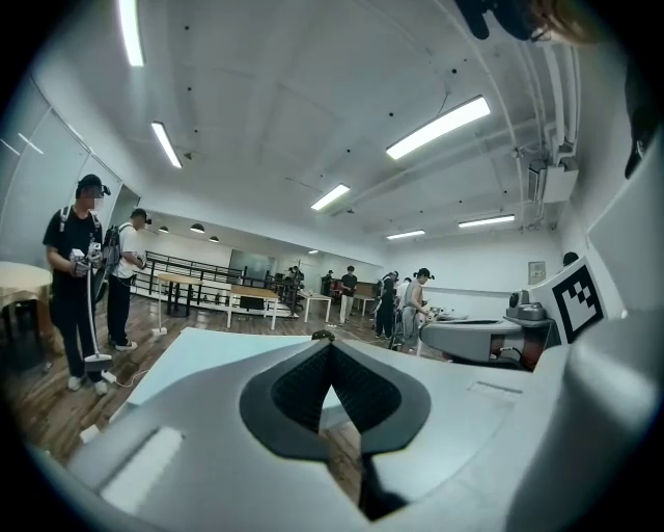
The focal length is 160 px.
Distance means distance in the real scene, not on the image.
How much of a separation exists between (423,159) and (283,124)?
2522 millimetres

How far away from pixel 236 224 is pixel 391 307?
4419 millimetres

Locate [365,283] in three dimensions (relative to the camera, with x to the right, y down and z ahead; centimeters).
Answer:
(149.3, 86.7, 652.4)

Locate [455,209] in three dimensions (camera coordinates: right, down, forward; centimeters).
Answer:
(312.5, -133.2, 318.4)

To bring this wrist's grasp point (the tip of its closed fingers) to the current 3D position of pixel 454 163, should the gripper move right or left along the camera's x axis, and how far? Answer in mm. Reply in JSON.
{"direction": "right", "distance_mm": 2196}

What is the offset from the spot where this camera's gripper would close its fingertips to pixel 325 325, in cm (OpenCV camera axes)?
(-15.2, 166.2, 397.5)

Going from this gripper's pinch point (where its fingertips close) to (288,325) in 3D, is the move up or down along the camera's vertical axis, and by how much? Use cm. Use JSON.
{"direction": "down", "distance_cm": 145.2}

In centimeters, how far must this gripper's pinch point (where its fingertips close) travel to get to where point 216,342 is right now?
106.5

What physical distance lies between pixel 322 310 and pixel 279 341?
4.916 metres

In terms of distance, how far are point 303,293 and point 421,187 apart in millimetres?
4146

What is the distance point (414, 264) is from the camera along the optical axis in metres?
5.172

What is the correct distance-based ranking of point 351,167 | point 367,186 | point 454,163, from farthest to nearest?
point 367,186, point 351,167, point 454,163

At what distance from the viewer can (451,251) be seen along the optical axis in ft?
13.543

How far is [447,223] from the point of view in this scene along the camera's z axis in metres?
3.888

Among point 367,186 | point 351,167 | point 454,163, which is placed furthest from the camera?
point 367,186

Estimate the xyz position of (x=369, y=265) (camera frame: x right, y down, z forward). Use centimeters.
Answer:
(167.8, 11.6, 656.6)

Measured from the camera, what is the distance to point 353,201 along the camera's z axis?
13.393ft

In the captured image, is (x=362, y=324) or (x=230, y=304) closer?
(x=230, y=304)

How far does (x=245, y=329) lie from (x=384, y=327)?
324.3cm

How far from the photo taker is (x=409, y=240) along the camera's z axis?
5433 millimetres

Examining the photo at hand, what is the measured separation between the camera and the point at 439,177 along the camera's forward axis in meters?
2.504

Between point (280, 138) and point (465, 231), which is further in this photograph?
point (465, 231)

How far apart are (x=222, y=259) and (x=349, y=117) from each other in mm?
6767

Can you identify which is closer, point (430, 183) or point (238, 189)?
point (430, 183)

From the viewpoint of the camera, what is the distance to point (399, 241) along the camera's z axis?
18.989 feet

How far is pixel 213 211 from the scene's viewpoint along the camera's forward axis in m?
3.287

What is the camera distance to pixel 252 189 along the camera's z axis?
12.451ft
